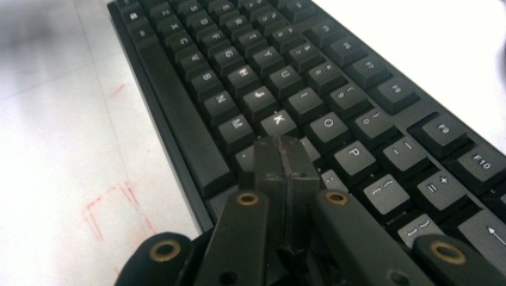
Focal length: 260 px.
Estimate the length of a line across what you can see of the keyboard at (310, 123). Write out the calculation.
Physical size ~ 17.6 cm
Endpoints: (144, 99), (497, 151)
Size in the image = sqrt((497 - 144)**2 + (151 - 99)**2) = 357 px
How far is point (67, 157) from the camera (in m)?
0.152
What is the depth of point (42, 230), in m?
0.132
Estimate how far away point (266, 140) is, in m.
0.098
